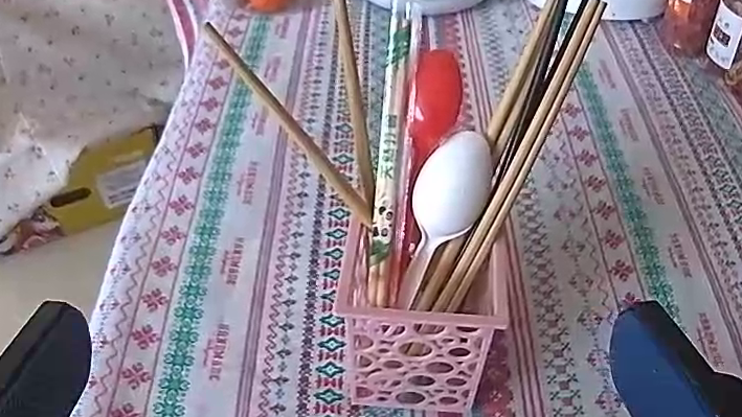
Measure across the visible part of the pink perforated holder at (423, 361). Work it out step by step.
Physical span ≈ 7.5 cm
Opposite edges: (346, 323), (509, 323)
Apparent span = 509 - 346 = 163 px
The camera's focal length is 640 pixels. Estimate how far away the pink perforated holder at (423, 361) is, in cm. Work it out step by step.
Distance from the camera = focal length * physical span / apparent span = 640 * 7.5 / 163 = 29.4 cm
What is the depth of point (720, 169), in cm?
47.8
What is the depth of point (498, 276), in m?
0.290
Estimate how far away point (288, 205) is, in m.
0.467
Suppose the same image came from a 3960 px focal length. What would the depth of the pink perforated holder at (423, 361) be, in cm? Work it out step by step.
Distance from the camera = focal length * physical span / apparent span = 3960 * 7.5 / 163 = 182.2 cm
